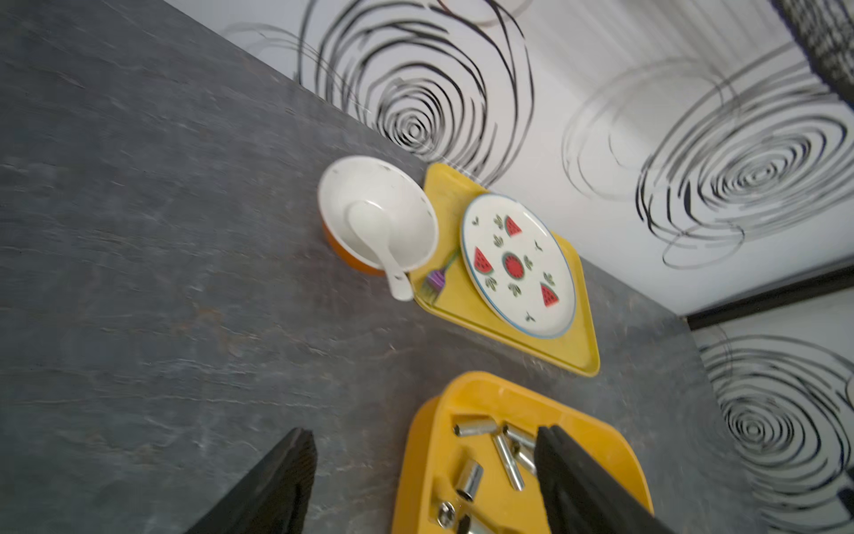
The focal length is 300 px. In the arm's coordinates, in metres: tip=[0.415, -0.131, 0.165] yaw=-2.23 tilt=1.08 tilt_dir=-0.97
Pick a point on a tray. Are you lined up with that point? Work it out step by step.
Tray: pixel (570, 351)
Where the gripper would land if lowered straight down: (313, 449)
Offset right in the picture ≈ 0.324 m
Offset up in the picture ≈ 0.111 m
Picture right, in the arm's axes = (cos(yaw), sin(yaw)) = (cos(-2.23), sin(-2.23)) = (-0.612, -0.790)
Picture up, in the arm's axes = (-sin(yaw), cos(yaw)) = (0.790, -0.612)
Move = offset right · picture right + offset up · picture up = 0.324 · (-0.612, -0.790) + 0.111 · (0.790, -0.612) = (-0.111, -0.324) m
New position = tip + move = (0.415, -0.131) + (-0.111, -0.324) = (0.304, -0.455) m
Length of the move = √((-0.111)² + (-0.324)²) = 0.342 m
Lined up (within 0.02 m)? 0.342 ≥ 0.02, so no
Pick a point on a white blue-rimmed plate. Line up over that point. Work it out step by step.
White blue-rimmed plate: pixel (517, 265)
Where the gripper would land if lowered straight down: (313, 449)
Offset right in the picture ≈ 0.239 m
Offset up in the picture ≈ 0.211 m
Picture right, in the arm's axes = (cos(yaw), sin(yaw)) = (cos(-2.23), sin(-2.23)) = (-0.612, -0.790)
Picture up, in the arm's axes = (-sin(yaw), cos(yaw)) = (0.790, -0.612)
Move = offset right · picture right + offset up · picture up = 0.239 · (-0.612, -0.790) + 0.211 · (0.790, -0.612) = (0.020, -0.318) m
New position = tip + move = (0.415, -0.131) + (0.020, -0.318) = (0.435, -0.449) m
Length of the move = √(0.020² + (-0.318)²) = 0.319 m
Already lined up (within 0.02 m)? 0.319 ≥ 0.02, so no
